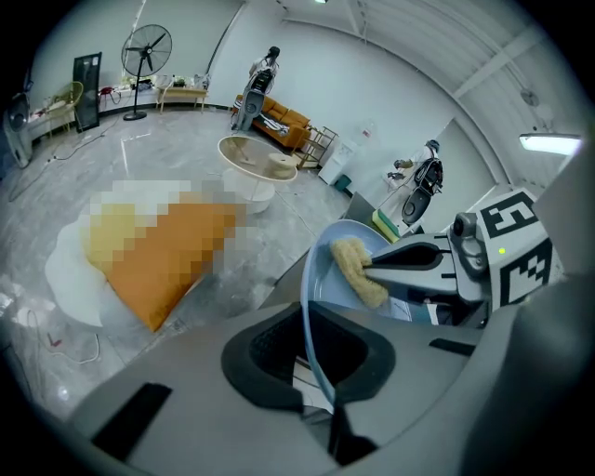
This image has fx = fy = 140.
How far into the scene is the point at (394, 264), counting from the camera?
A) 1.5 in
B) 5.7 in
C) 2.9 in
B
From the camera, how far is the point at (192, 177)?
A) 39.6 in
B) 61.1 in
A
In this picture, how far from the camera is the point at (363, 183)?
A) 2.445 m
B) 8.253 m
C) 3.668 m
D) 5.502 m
A
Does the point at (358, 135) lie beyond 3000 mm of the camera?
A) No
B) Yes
A
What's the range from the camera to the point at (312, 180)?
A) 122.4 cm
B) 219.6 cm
B
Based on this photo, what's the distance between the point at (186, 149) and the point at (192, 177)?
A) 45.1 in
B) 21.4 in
B
